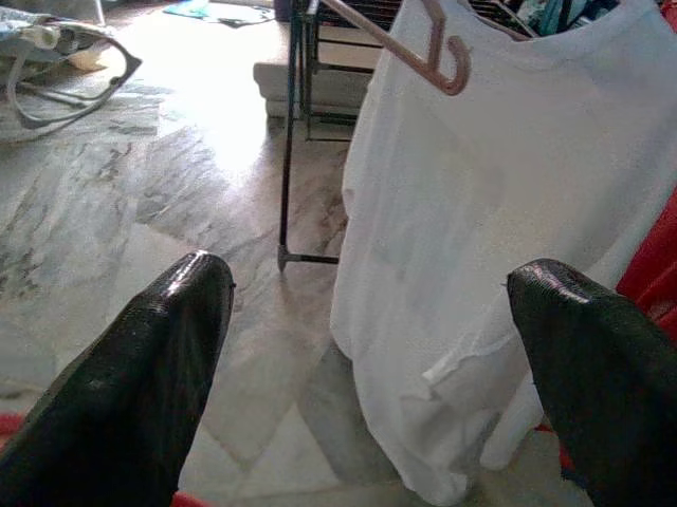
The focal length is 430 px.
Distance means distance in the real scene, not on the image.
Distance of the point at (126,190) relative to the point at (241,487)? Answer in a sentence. A string stretched from the point at (241,487) to the point at (126,190) would measure 81.7cm.
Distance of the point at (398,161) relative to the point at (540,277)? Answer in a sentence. A string stretched from the point at (540,277) to the point at (398,161) would measure 44.9cm.
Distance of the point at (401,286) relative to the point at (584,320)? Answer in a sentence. A string stretched from the point at (584,320) to the point at (401,286) would measure 50.7cm.
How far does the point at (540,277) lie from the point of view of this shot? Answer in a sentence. The camera is separated from the point at (540,277) by 9.1cm.
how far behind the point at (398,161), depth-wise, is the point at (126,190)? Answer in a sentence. The extra depth of the point at (126,190) over the point at (398,161) is 60.5cm.
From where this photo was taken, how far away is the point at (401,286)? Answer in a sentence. From the viewpoint of this photo, the point at (401,286) is 57.8cm away.
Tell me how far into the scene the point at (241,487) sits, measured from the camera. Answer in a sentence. The camera sees the point at (241,487) at a depth of 65.0cm.
